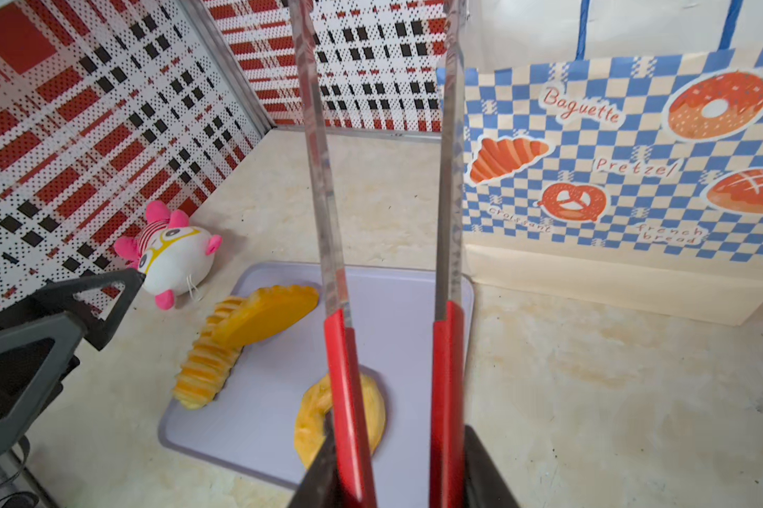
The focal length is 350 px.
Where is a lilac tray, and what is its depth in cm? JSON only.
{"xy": [241, 432], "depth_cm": 42.7}
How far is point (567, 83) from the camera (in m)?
0.234
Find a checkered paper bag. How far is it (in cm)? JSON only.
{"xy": [664, 177], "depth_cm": 26.0}
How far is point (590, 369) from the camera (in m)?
0.371
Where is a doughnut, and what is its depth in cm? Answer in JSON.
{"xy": [723, 103], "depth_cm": 21.2}
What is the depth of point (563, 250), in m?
0.363
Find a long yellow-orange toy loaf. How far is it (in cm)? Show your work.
Location: (209, 363)
Endpoints: (194, 343), (234, 363)
Apparent size = √((234 - 194)² + (363 - 343)²) = 45 px
Physical size ≈ 5.9 cm
Distance = focal length × physical size / apparent size = 350 × 5.9 / 45 = 45.9 cm
